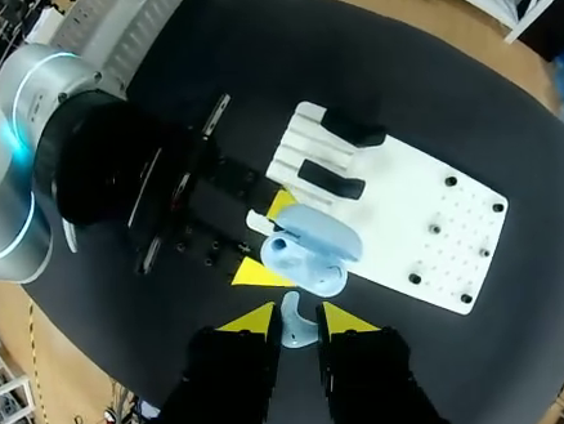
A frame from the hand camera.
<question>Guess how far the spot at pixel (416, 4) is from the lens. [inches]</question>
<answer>40.1 inches</answer>
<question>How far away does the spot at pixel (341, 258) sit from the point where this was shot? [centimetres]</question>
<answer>14.0 centimetres</answer>
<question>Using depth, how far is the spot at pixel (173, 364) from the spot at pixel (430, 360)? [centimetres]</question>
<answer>33.9 centimetres</answer>
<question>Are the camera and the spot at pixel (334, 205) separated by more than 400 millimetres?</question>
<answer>No</answer>
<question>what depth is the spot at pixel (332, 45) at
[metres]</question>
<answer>0.302 metres</answer>
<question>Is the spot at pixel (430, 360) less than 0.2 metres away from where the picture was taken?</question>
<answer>No</answer>
